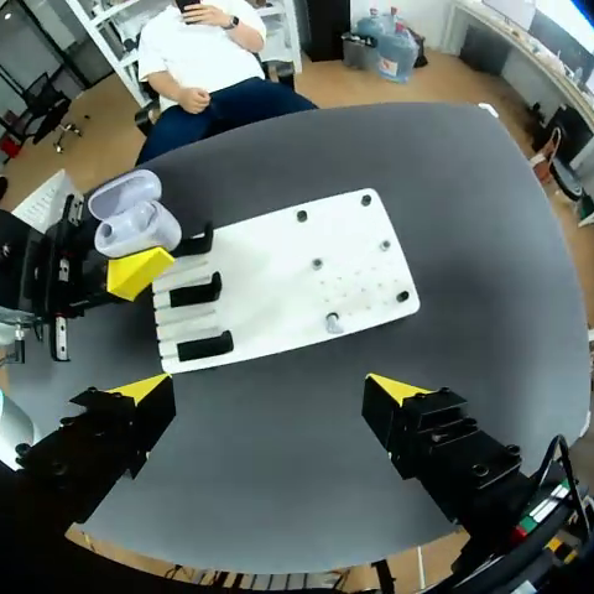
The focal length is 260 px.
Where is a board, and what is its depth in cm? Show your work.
Pixel: (279, 261)
Edge pixels: (259, 216), (295, 348)
Size in the image = sqrt((295 - 259)**2 + (348 - 216)**2) = 137 px
True size ~ 15.7 cm
Depth = focal length * true size / size in the image = 260 * 15.7 / 137 = 29.8 cm
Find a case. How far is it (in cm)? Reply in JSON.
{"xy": [131, 218], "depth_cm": 12.5}
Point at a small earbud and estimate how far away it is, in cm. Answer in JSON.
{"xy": [332, 324], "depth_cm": 23.6}
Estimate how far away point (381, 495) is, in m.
0.214
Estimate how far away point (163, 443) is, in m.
0.262
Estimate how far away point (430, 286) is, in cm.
26.4
